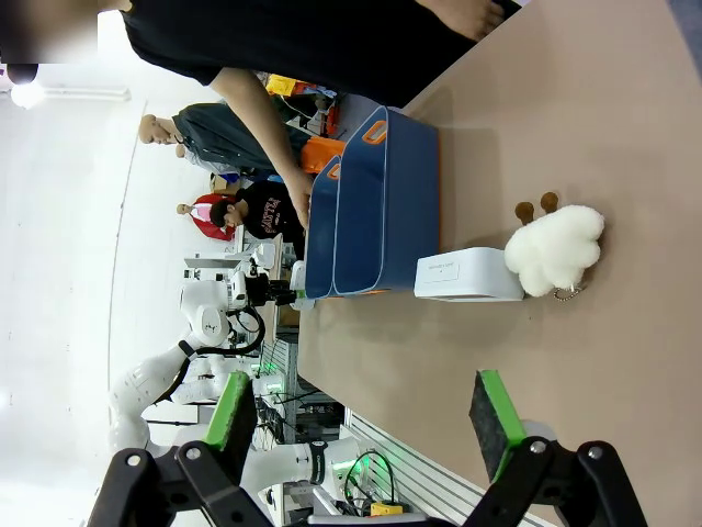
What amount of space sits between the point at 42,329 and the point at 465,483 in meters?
5.843

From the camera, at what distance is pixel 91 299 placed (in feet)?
15.186

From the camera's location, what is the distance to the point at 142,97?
5005 mm

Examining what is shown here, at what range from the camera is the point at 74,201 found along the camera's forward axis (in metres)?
4.580

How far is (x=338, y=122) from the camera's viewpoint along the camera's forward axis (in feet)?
13.858

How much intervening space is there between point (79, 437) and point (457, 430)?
19.714ft

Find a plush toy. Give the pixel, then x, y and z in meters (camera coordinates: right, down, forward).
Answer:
(553,249), at (0.174, -0.019, 0.322)

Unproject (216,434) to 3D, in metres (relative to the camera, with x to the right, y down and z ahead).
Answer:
(-0.042, 0.048, 0.107)

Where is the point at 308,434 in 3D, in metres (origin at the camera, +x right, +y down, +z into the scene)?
(-0.329, 1.131, 2.602)

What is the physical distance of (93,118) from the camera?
4723 millimetres

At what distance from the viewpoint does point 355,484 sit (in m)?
1.010

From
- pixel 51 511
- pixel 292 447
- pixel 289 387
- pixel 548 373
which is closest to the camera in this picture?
pixel 548 373

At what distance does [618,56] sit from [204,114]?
2.097 m

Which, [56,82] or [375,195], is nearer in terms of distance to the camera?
[375,195]

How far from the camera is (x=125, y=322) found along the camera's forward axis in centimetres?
481.0

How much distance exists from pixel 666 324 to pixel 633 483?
0.133 metres

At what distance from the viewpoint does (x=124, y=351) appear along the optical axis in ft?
15.647

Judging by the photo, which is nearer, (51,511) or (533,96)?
(533,96)
